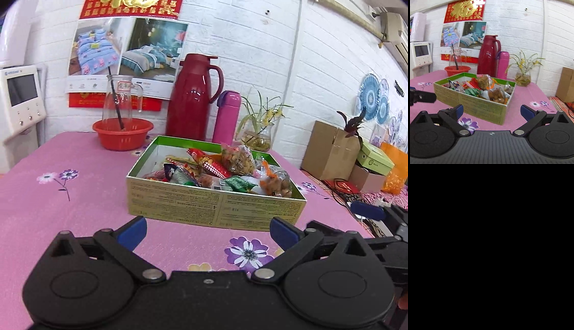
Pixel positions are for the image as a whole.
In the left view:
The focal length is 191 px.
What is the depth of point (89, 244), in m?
0.077
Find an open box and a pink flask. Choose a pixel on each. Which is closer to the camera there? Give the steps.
Open box: pixel (178, 203), depth ≈ 26.5 cm
Pink flask: pixel (226, 116), depth ≈ 52.9 cm
Comparison: 26.5 < 52.9
Answer: open box
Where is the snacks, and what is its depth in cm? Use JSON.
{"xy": [224, 167], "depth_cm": 33.6}
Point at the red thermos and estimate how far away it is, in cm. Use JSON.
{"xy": [191, 96], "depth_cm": 52.2}
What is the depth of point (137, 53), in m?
0.493
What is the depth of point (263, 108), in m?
0.700
